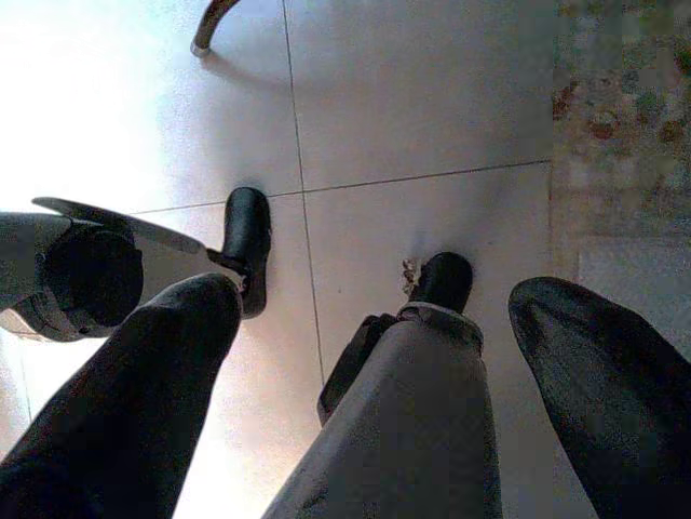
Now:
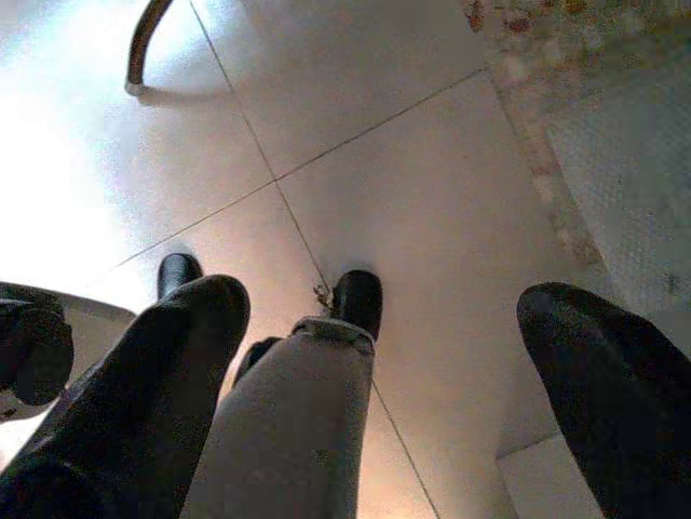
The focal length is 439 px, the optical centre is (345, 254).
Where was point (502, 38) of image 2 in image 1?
[579, 137]
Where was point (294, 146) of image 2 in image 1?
[331, 165]
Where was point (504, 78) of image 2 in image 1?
[563, 179]
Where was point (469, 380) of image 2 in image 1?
hidden
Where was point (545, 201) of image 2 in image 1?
hidden
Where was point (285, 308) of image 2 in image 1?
[270, 309]
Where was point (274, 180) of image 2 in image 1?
[303, 191]
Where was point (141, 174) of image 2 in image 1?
[181, 135]
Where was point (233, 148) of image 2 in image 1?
[273, 145]
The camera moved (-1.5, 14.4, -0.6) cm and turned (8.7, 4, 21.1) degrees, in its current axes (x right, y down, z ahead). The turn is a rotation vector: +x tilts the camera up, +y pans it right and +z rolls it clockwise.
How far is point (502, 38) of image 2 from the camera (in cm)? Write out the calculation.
In image 1: (579, 137)
Lens distortion: small
Without the rotation = (579, 137) rotated by (-8.7, -4, -21.1) degrees = (492, 142)
Shift in y = 142 − 38 = 104 px
Pixels from centre = 142 − 254 = -112 px
Depth = (focal length × move down − pixels from centre × move ahead) ÷ shift = (439 × 14.4 − (-112) × (-0.6)) ÷ 104 = (6321.6 − 67.2) ÷ 104 = 6254.4 ÷ 104 = 60.1 cm
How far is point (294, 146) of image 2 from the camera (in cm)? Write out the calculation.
In image 1: (331, 165)
Lens distortion: small
Without the rotation = (331, 165) rotated by (-8.7, -4, -21.1) degrees = (283, 247)
Shift in y = 247 − 146 = 101 px
Pixels from centre = 247 − 254 = -7 px
Depth = (focal length × move down − pixels from centre × move ahead) ÷ shift = (439 × 14.4 − (-7) × (-0.6)) ÷ 101 = (6321.6 − 4.2) ÷ 101 = 6317.4 ÷ 101 = 62.5 cm
